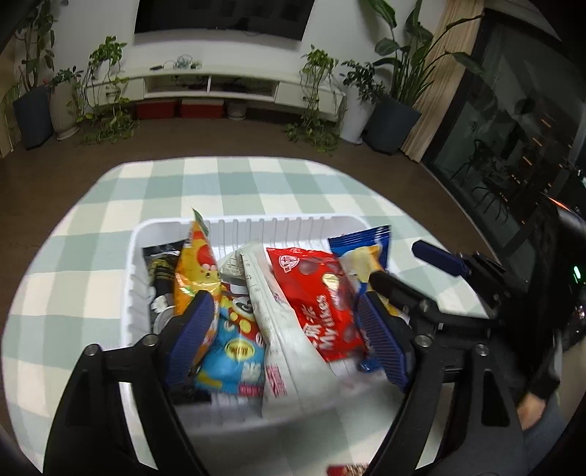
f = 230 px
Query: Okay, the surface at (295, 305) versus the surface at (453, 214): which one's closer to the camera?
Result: the surface at (295, 305)
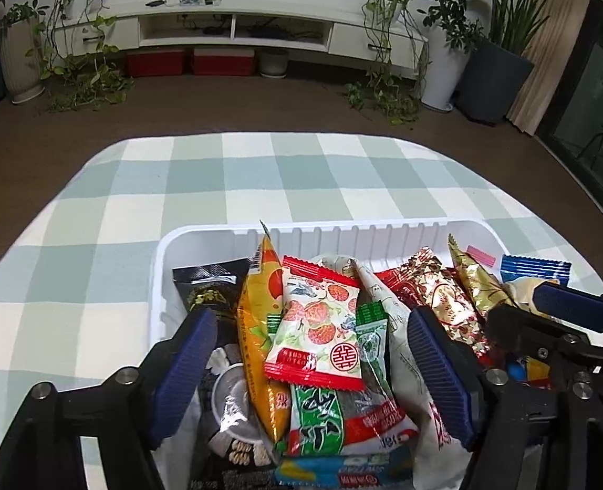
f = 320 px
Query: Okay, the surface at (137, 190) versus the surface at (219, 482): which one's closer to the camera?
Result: the surface at (219, 482)
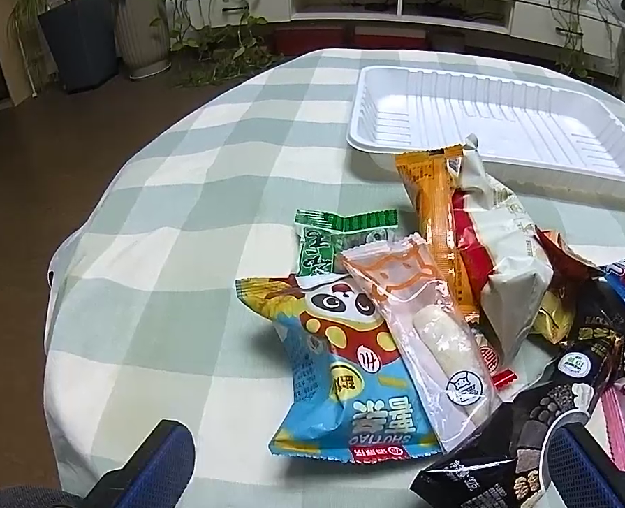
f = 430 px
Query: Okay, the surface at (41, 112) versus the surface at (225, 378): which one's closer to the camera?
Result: the surface at (225, 378)
